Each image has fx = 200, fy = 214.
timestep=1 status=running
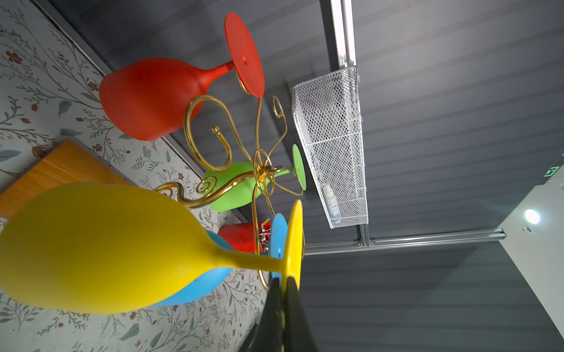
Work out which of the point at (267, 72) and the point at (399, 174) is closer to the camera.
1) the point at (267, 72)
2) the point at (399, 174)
1
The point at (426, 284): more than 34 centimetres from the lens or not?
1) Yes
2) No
1
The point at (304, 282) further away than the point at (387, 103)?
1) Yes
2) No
1
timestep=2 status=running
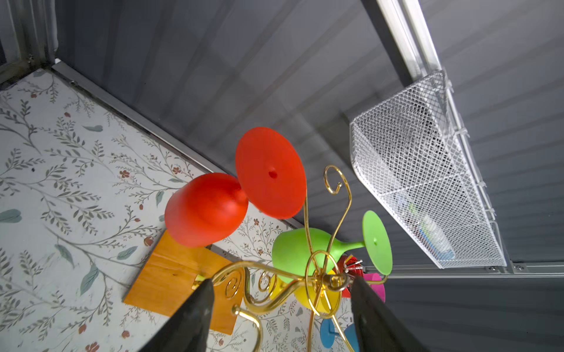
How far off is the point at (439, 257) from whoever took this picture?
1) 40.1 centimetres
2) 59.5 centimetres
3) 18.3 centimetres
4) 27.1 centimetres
1
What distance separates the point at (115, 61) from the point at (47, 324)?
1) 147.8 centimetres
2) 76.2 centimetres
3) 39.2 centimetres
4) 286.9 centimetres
3
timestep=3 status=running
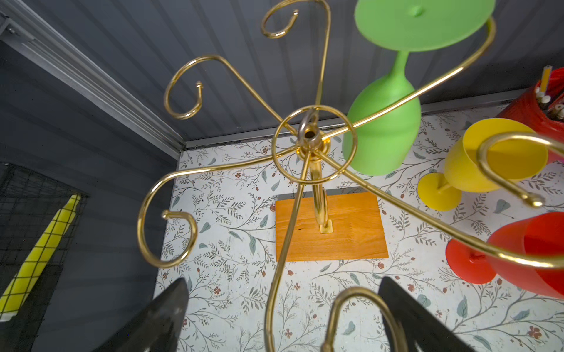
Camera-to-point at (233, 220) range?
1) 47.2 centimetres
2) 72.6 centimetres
1
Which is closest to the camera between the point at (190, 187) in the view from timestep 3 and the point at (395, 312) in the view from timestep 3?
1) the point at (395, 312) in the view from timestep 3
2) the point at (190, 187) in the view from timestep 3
1
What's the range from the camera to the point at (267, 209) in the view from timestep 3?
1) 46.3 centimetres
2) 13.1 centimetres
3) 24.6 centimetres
1
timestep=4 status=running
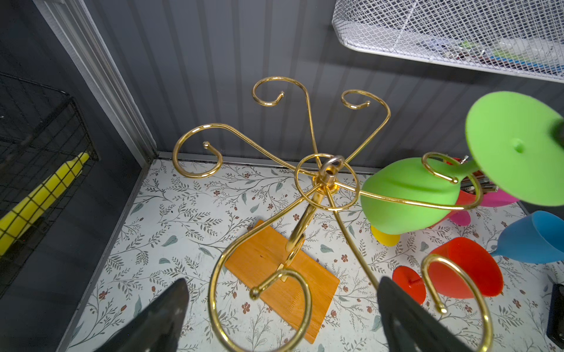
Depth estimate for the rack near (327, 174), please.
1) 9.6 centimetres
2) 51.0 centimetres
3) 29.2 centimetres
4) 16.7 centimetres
4
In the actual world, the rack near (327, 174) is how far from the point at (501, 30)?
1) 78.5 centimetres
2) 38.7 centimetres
2
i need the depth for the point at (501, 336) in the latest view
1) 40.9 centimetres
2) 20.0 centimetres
1
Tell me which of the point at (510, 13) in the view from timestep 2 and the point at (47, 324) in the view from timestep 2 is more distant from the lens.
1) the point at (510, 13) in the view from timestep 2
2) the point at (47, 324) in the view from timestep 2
2
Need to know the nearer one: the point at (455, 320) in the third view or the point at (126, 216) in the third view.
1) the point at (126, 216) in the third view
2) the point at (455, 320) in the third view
2
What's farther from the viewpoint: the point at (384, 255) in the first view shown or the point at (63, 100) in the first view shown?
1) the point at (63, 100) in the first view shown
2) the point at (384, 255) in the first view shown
2
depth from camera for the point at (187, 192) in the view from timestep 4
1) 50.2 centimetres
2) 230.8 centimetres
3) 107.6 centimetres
1
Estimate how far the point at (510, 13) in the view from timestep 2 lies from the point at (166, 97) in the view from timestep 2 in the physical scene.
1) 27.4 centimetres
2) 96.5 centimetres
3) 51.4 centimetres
3
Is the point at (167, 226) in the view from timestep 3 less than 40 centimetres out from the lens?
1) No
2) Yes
1
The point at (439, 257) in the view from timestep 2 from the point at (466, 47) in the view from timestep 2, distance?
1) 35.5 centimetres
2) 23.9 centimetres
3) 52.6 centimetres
1
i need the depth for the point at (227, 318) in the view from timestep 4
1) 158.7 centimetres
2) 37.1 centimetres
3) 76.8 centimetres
2
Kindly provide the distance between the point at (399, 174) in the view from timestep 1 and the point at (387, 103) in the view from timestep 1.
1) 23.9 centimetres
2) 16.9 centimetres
1
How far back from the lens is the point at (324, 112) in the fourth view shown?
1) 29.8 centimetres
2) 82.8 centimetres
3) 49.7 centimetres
3
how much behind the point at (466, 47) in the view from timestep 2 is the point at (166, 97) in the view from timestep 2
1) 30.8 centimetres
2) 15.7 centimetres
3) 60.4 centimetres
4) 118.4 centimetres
2
